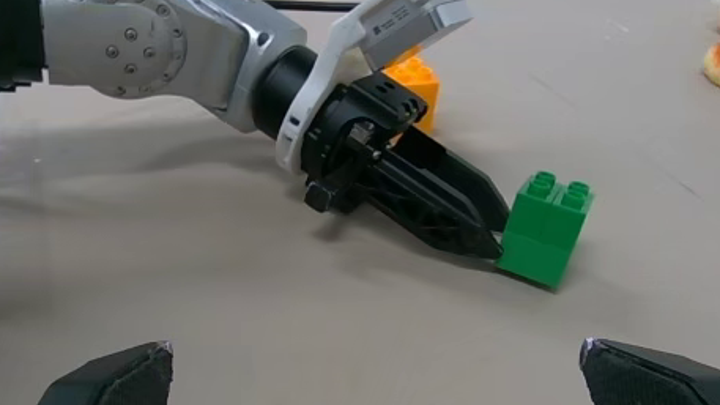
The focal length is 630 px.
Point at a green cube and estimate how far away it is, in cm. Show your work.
Location: (549, 215)
Endpoints: (524, 278), (560, 184)
Span in the image = √((560 − 524)² + (278 − 184)²) = 101 px
Real span ≈ 4.3 cm
Depth = focal length × real span ÷ span in the image = 630 × 4.3 ÷ 101 = 26.8 cm
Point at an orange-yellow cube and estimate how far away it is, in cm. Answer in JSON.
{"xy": [426, 81], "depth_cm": 36.1}
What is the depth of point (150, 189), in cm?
31.6
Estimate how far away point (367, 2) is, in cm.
25.9
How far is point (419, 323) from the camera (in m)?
0.255
